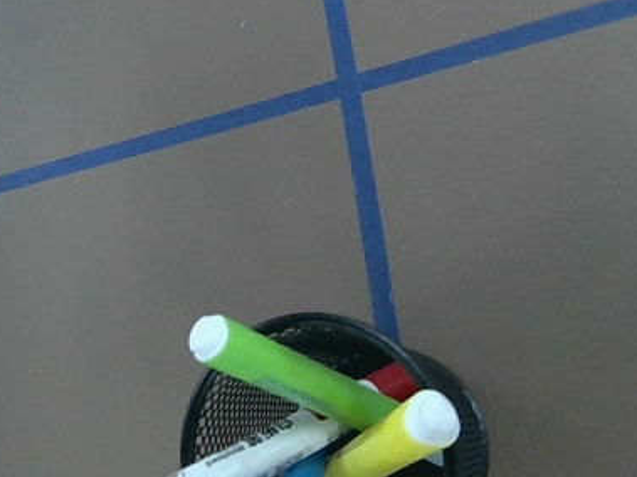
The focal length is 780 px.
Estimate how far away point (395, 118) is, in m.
0.352
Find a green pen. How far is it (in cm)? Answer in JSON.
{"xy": [222, 345], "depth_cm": 23.6}
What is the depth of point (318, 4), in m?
0.380
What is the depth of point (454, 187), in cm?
33.5
